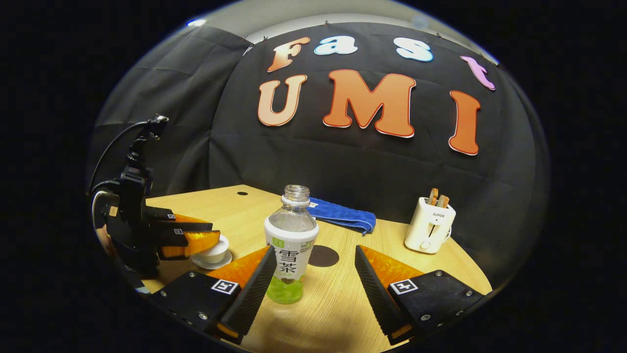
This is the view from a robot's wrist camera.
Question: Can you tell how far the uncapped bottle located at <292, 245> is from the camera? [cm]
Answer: Maybe 14.3 centimetres.

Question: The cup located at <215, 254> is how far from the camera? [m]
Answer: Around 0.205 metres.

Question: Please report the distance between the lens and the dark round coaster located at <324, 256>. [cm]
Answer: 34.8 centimetres from the camera.

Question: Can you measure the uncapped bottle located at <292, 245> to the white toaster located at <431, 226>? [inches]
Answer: Just about 15.8 inches.

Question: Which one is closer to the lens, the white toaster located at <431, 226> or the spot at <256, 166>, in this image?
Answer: The white toaster located at <431, 226> is nearer.

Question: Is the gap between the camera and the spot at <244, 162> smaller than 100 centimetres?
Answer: Yes.

